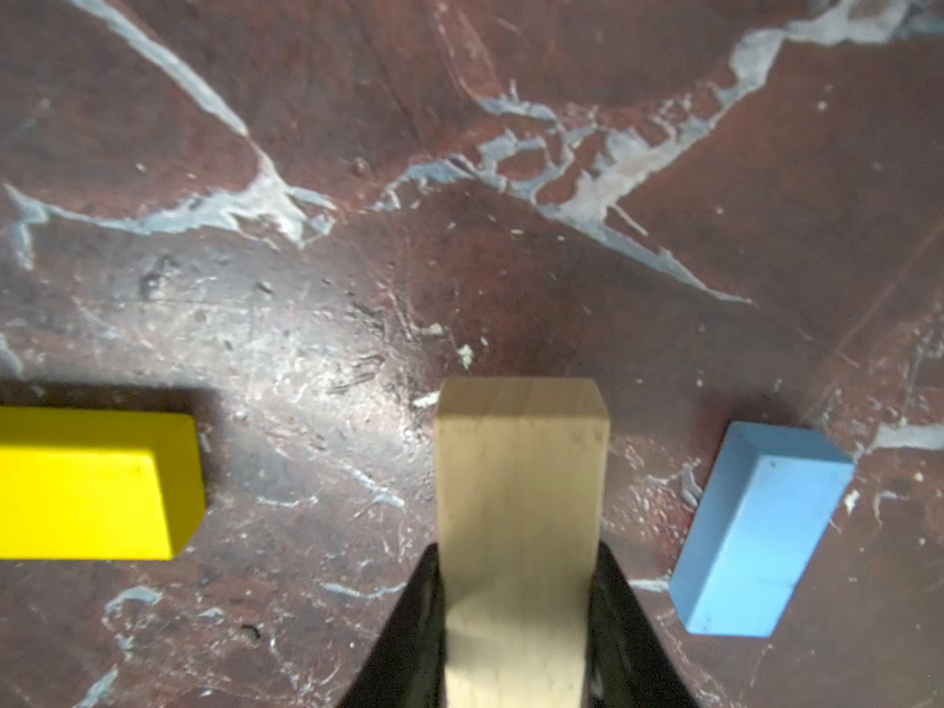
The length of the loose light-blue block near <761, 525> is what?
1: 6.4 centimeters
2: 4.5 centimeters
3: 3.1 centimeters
1
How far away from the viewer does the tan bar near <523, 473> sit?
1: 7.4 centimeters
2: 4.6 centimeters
1
